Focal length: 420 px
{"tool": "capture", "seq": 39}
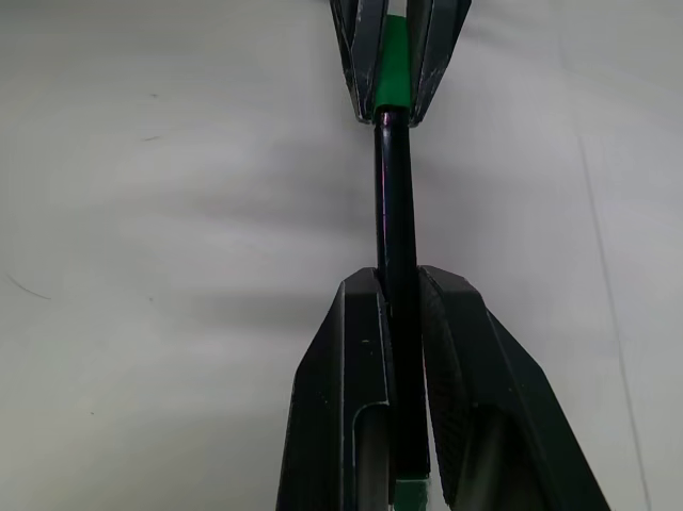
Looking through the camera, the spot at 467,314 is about 2.8 in away.
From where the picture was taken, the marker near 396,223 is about 3.8 in away.
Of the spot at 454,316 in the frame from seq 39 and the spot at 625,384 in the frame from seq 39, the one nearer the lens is the spot at 454,316 in the frame from seq 39.
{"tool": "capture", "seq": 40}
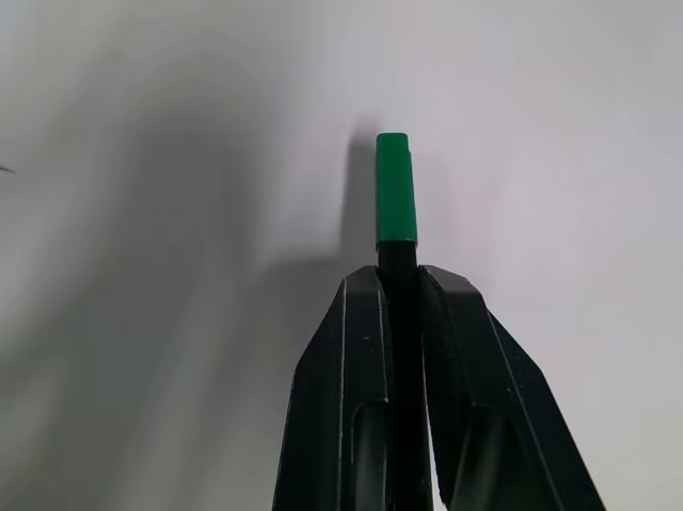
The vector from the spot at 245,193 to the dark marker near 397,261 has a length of 2.2 in.
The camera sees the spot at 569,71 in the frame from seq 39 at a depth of 10.3 in.
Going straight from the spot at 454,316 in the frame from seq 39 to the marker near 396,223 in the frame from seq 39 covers 1.2 in.
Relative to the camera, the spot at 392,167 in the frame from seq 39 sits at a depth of 3.9 in.
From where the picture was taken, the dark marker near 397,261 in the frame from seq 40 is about 3.7 in away.
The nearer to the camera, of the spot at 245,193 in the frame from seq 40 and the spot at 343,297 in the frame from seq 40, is the spot at 343,297 in the frame from seq 40.
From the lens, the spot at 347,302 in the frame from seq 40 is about 3.0 in away.
